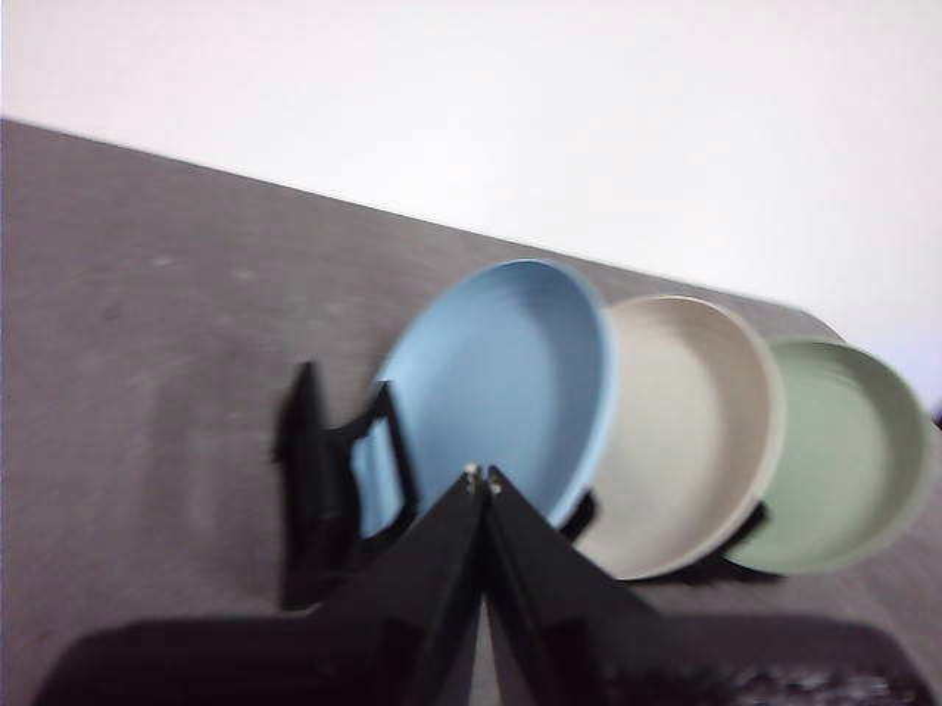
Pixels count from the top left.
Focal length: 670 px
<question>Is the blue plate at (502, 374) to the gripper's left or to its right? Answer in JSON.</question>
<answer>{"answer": "right"}</answer>
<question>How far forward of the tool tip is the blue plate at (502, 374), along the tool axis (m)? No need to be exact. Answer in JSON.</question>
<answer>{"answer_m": 0.28}</answer>
